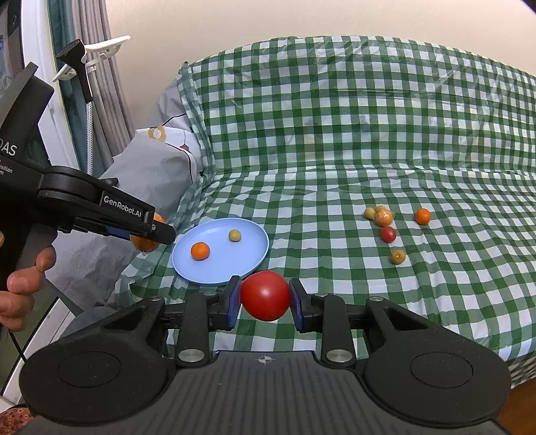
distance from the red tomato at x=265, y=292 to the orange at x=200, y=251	378mm
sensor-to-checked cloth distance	728mm
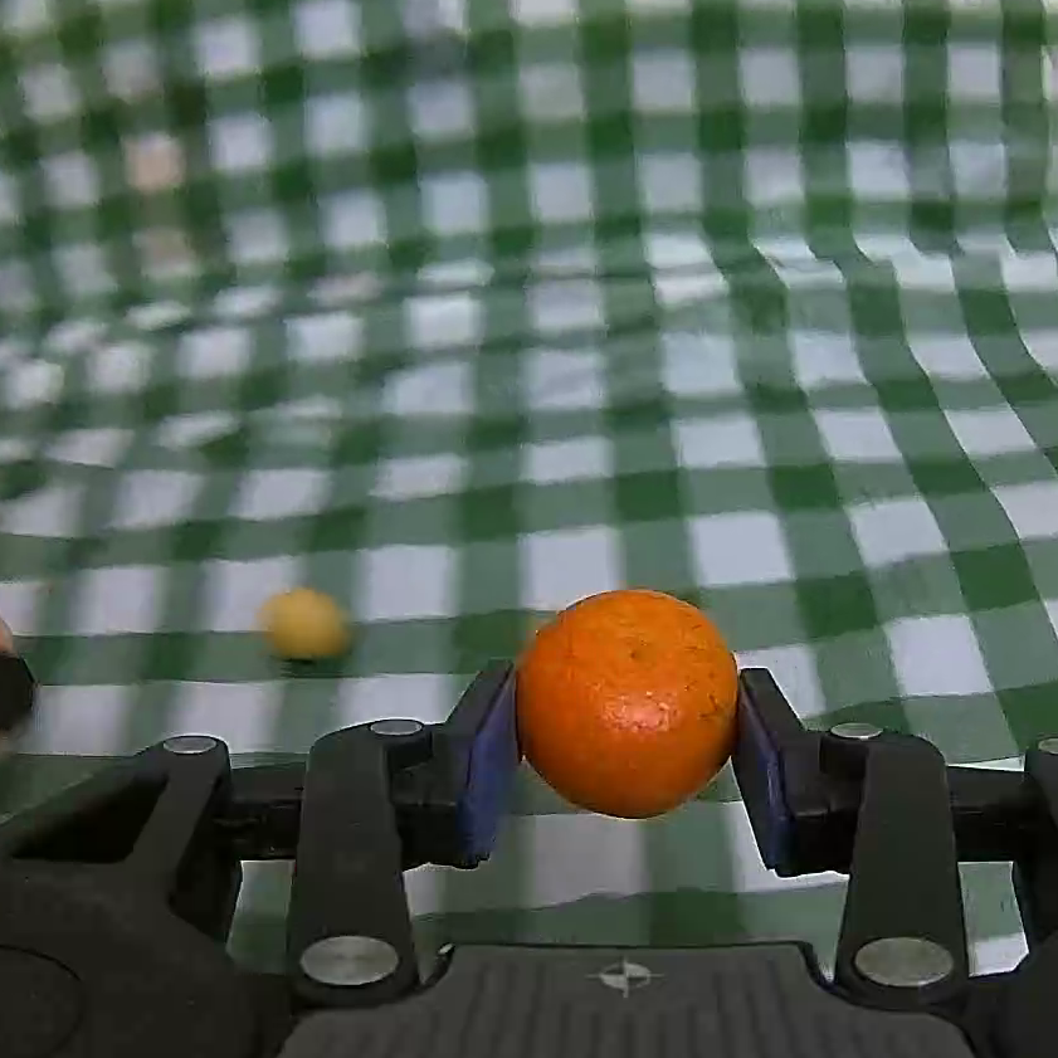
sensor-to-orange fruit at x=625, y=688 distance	116mm
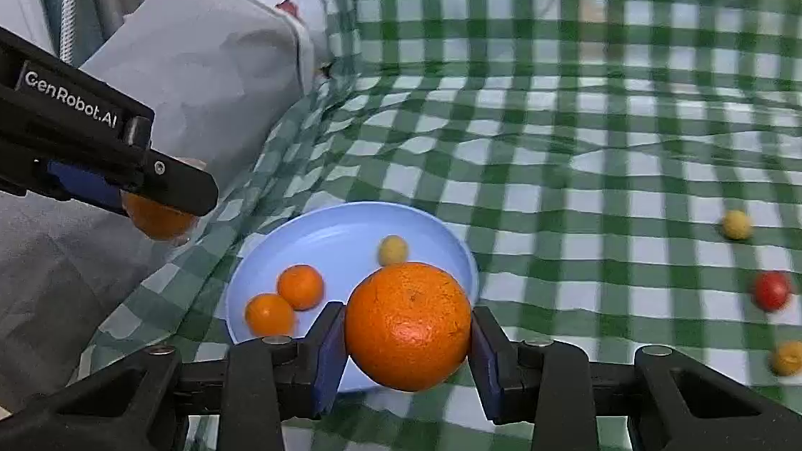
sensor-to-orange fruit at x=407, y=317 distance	117mm
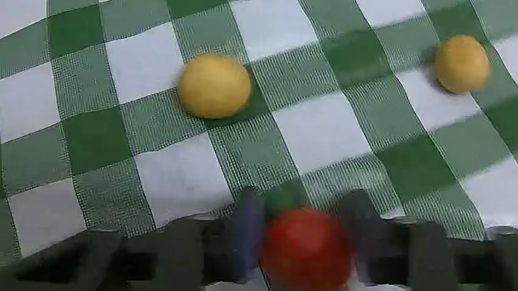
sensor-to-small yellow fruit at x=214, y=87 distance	167mm
